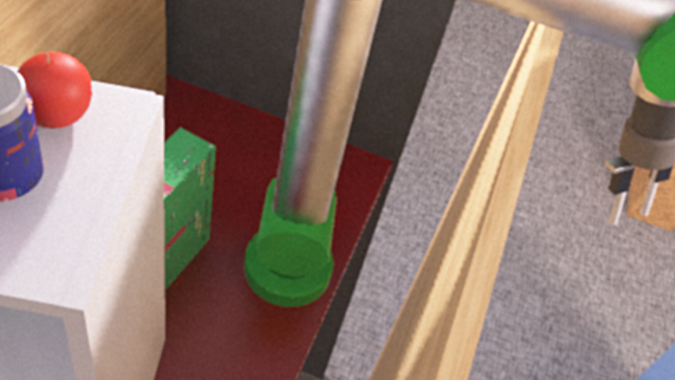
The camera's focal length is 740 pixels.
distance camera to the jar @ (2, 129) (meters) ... 0.52
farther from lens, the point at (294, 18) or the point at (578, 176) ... point at (578, 176)
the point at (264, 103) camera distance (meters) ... 1.36
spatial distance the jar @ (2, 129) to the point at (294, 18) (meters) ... 0.74
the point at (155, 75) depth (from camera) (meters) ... 1.28
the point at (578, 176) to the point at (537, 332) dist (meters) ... 0.70
